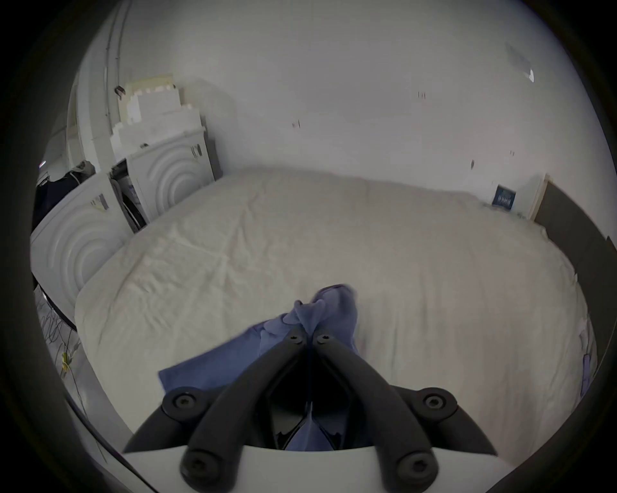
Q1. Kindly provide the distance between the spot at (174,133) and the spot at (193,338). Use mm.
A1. Approx. 1088 mm

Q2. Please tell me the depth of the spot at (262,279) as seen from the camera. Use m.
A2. Approx. 0.373 m

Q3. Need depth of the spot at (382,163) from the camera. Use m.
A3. Approx. 0.840 m

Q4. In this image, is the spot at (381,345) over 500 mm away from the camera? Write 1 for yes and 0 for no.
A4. 0

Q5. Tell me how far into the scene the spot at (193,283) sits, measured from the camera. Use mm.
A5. Approx. 364 mm

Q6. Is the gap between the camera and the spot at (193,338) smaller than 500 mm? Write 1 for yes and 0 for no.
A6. 1

